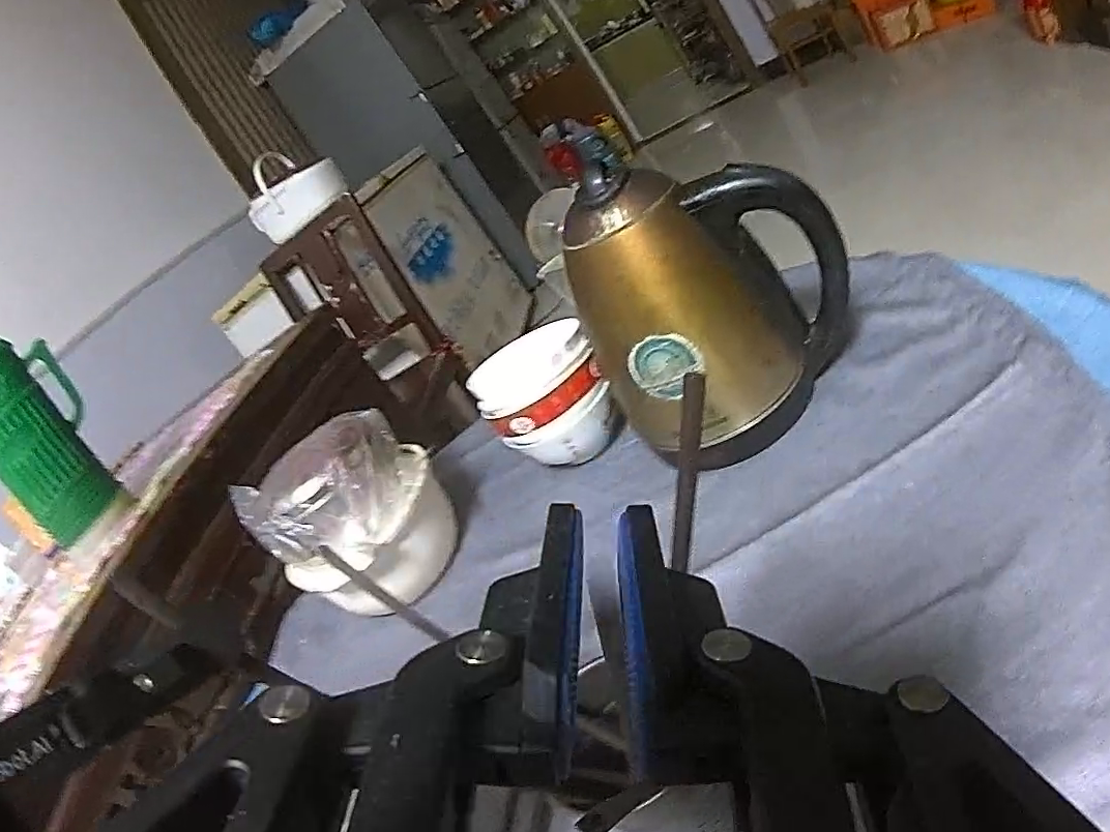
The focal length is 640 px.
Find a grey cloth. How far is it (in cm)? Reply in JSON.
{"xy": [966, 514], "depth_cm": 31.5}
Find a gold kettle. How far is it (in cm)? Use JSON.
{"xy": [678, 291], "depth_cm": 42.3}
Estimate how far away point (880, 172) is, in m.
2.151
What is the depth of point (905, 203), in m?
1.871
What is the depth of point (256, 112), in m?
2.553
